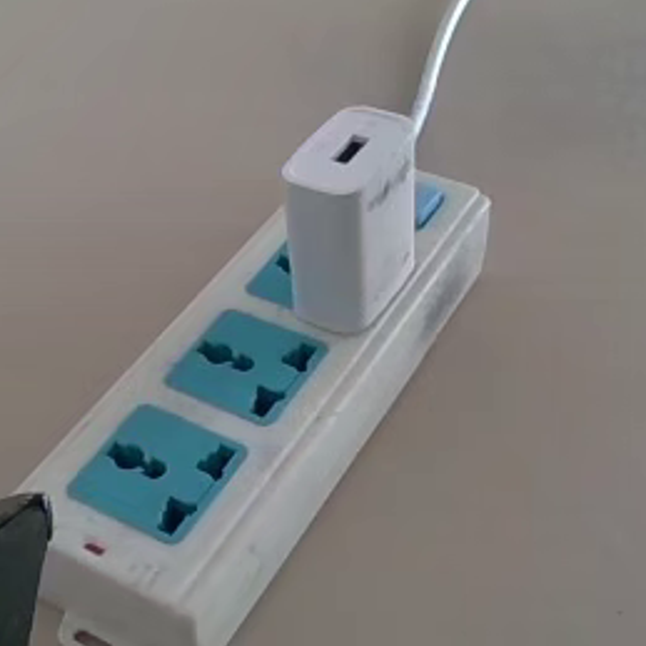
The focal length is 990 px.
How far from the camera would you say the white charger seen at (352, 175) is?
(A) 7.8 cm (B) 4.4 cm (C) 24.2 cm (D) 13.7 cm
C
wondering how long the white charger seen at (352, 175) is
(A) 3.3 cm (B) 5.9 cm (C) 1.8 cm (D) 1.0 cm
B
